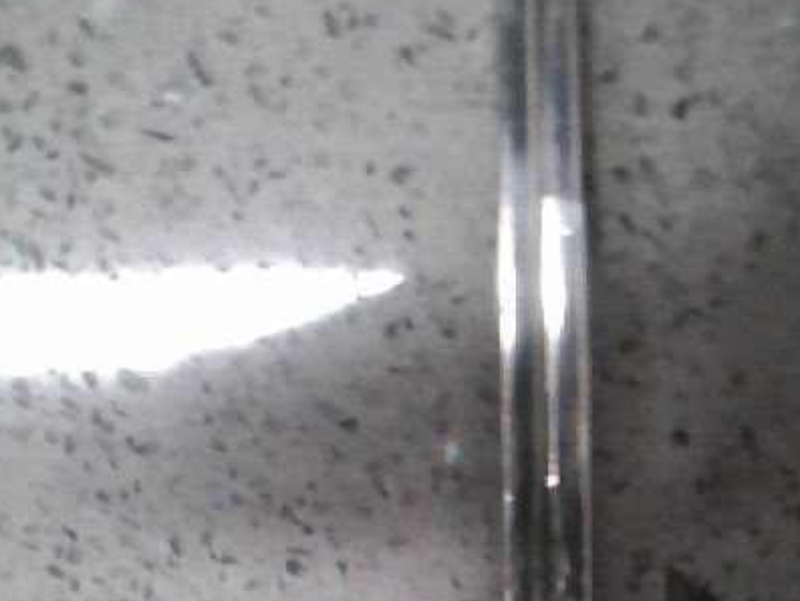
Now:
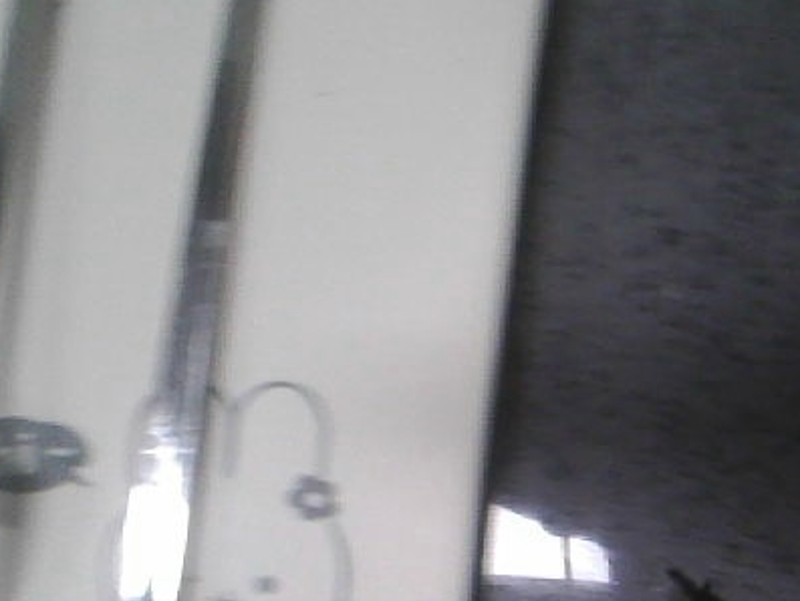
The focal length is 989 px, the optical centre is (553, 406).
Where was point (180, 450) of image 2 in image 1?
out of view
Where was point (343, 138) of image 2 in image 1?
out of view
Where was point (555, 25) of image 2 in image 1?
out of view
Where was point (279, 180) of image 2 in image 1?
out of view
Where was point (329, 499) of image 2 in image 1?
out of view
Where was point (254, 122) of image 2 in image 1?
out of view
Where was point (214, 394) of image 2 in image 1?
out of view
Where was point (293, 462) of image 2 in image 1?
out of view
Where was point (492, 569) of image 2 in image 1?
out of view
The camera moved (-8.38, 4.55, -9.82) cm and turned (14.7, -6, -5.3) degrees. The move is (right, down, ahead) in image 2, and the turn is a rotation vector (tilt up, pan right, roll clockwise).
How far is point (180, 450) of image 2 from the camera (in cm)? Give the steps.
In image 1: out of view, so can't triangulate
Estimated depth ~ 23.9 cm
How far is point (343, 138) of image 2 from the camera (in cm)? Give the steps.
In image 1: out of view, so can't triangulate
Estimated depth ~ 23.0 cm
